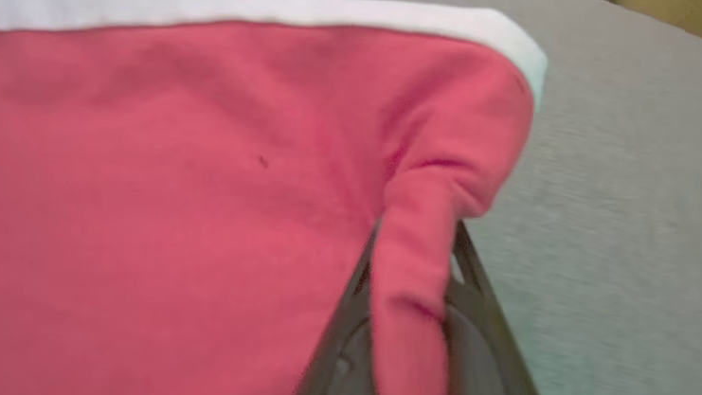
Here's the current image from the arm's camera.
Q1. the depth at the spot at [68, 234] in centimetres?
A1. Approximately 13.9 cm.

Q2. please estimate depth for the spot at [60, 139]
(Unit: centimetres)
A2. Approximately 15.0 cm.

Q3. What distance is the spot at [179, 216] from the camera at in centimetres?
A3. Approximately 14.3 cm.

